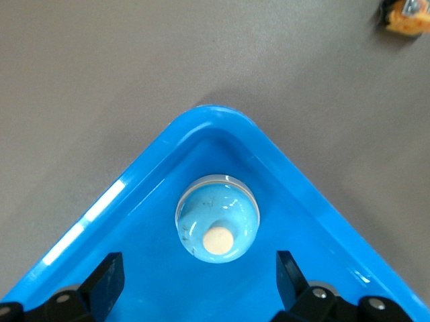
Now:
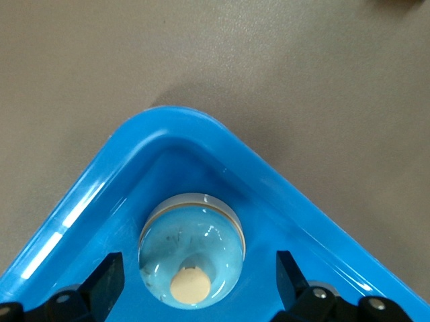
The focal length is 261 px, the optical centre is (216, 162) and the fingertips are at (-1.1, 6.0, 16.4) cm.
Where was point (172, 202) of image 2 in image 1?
[207, 179]
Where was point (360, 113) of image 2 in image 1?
[359, 123]
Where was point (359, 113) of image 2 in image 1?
[358, 122]
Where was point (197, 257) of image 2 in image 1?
[224, 220]
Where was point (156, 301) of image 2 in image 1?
[188, 254]
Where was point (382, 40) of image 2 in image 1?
[380, 68]
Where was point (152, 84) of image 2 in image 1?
[199, 88]
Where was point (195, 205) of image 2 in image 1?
[225, 183]
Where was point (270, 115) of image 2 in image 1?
[288, 118]
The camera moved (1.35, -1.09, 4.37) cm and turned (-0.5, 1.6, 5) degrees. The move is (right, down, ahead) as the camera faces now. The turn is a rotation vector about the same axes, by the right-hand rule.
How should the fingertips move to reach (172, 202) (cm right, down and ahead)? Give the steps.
In image 1: (207, 179)
Lens distortion: small
Corrected for the turn = (207, 179) rotated by (0.5, -1.6, -5) degrees = (201, 178)
Disparity in x = 201 - 172 = 29 px
Pixels from centre = 201 - 216 = -15 px
Depth = (focal length * move right - pixels from centre * move ahead) / disparity = (261 * 1.35 - (-15) * 4.37) / 29 = (352.35 - (-65.55)) / 29 = 417.9 / 29 = 14.4 cm
Right of the camera = (x - centre x) * depth / focal length = (172 - 216) * 14.4 / 261 = -2.4 cm
Down from the camera = (y - centre y) * depth / focal length = (202 - 162) * 14.4 / 261 = 2.2 cm
Offset = (right, down, depth) - fingertips = (-2.4, 2.2, 14.4) - (-1.1, 6.0, 16.4) = (-1.3, -3.8, -2.0) cm
Would the fingertips close on that exact spot? no
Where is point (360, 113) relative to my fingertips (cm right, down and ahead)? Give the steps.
In image 1: (359, 123)
Lens distortion: small
Corrected for the turn = (359, 123) rotated by (0.5, -1.6, -5) degrees = (346, 109)
Disparity in x = 346 - 360 = -14 px
Pixels from centre = 346 - 216 = 130 px
Depth = (focal length * move right - pixels from centre * move ahead) / disparity = (261 * 1.35 - 130 * 4.37) / (-14) = (352.35 - 568.1) / (-14) = -215.75 / (-14) = 15.4 cm
Right of the camera = (x - centre x) * depth / focal length = (360 - 216) * 15.4 / 261 = 8.5 cm
Down from the camera = (y - centre y) * depth / focal length = (113 - 162) * 15.4 / 261 = -2.9 cm
Offset = (right, down, depth) - fingertips = (8.5, -2.9, 15.4) - (-1.1, 6.0, 16.4) = (9.6, -8.9, -1.0) cm
Would the fingertips close on that exact spot? no
